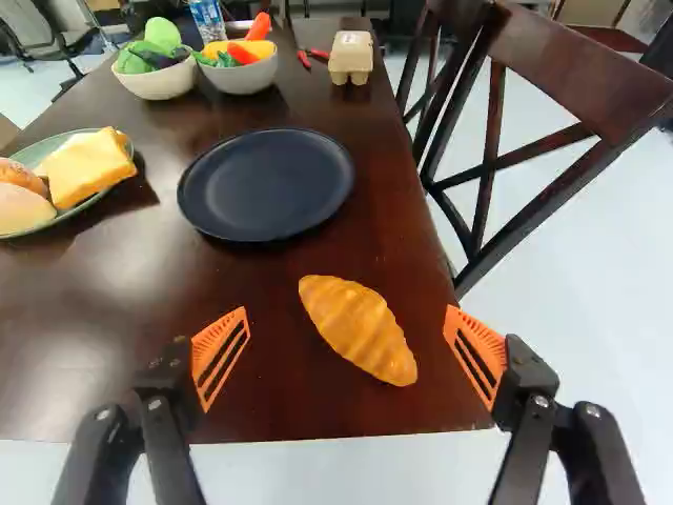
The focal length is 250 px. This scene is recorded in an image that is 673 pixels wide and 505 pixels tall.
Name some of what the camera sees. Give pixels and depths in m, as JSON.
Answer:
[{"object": "Croissant", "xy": [358, 328], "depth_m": 0.217}, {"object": "empty dark plate", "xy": [267, 187], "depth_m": 0.376}, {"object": "worktop", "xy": [210, 263], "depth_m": 0.307}]

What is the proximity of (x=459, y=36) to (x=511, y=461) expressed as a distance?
734 mm

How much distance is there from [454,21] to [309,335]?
738mm

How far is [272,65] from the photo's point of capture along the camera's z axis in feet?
1.672

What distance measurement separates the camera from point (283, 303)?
0.276 metres

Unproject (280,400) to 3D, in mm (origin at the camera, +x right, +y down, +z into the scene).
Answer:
(-59, 123, 224)

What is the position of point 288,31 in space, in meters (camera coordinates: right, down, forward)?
(-0.183, -0.742, 0.789)

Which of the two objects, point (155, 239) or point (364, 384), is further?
point (155, 239)

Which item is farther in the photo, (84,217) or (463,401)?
(84,217)

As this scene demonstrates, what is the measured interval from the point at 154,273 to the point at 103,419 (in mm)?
247

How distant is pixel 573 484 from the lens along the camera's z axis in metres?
0.091

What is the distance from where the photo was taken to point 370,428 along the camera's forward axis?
0.211m

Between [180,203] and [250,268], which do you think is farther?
[180,203]

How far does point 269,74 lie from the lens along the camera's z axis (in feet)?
1.693

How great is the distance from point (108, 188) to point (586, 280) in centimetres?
163.5

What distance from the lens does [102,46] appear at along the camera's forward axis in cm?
274.1

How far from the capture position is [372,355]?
0.214 metres

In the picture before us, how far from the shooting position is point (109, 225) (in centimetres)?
34.3
